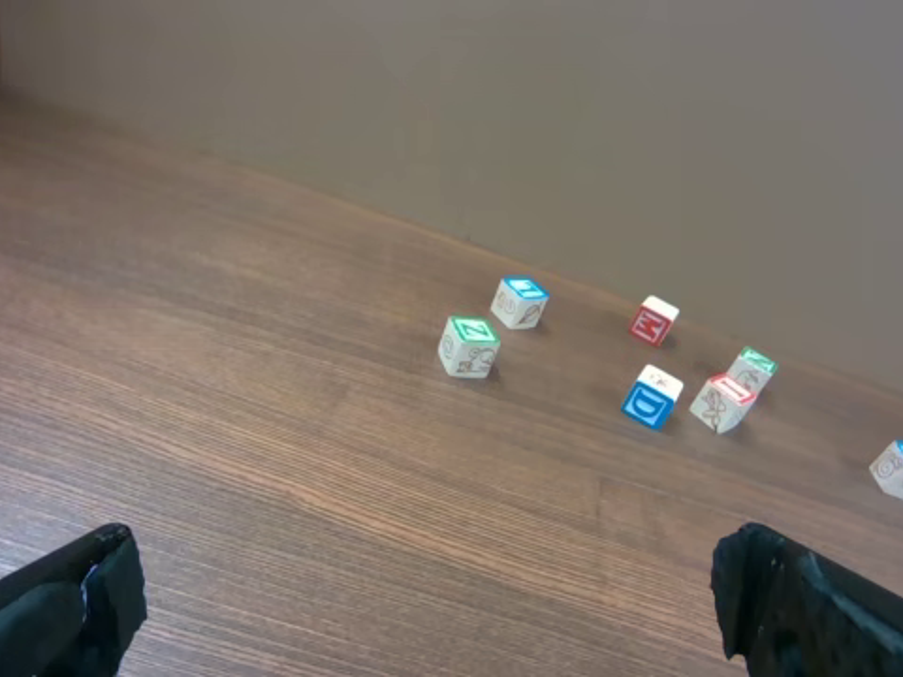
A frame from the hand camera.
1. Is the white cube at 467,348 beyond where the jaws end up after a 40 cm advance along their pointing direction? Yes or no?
No
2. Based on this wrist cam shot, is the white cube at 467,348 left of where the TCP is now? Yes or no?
No
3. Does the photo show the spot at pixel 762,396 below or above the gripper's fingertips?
Above
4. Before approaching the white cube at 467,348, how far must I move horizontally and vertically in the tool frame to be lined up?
Right: 1.6 cm / down: 11.6 cm
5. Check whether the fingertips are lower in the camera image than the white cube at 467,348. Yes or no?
Yes
